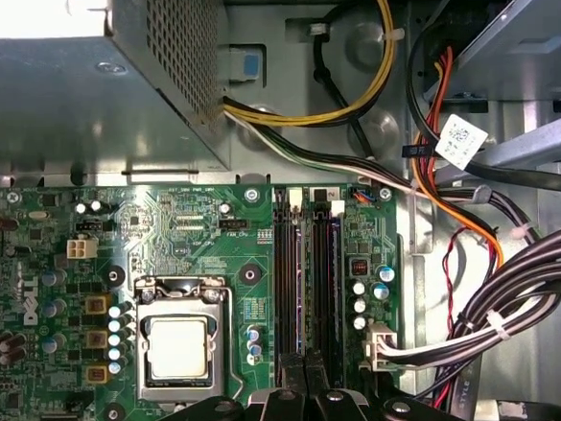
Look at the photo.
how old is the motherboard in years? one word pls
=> Unknown
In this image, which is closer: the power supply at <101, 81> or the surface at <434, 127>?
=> The power supply at <101, 81>
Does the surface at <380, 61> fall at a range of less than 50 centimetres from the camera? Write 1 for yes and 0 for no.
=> 1
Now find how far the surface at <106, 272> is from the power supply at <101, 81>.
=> 14.2 centimetres
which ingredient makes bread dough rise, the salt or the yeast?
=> The yeast
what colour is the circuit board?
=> The circuit board is green.
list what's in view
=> There's a motherboard with a CPU and memory slots, a metal power supply box, bundled cables, a white label tag and a black gripper inside a metal case.
